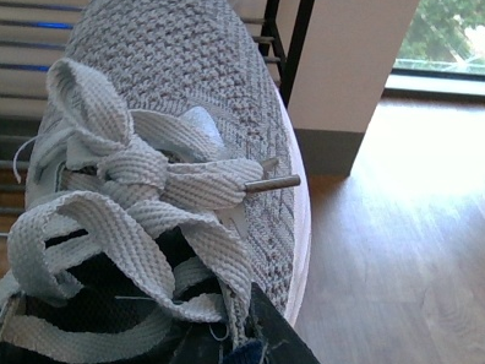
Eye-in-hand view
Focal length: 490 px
In terms of distance to the camera, between the spot at (163, 216) and the spot at (84, 48) the larger belongs to the spot at (84, 48).
From the viewpoint of this photo, the spot at (260, 257) is 11 cm away.
Between the shoe at pixel (169, 56) and the spot at (470, 192), the nearer to the camera turns out to be the shoe at pixel (169, 56).
As the crow flies, the spot at (260, 257) to the shoe at pixel (169, 56) is 6 cm.
Comparing the spot at (199, 15) with the spot at (134, 333), the nearer to the camera is the spot at (134, 333).
Measured in 3D, the distance from the spot at (134, 333) to the spot at (84, 48) is 9 cm.
From the spot at (470, 192) to the spot at (199, 15) it is 107 cm.
The spot at (120, 212) is at a depth of 8 cm.
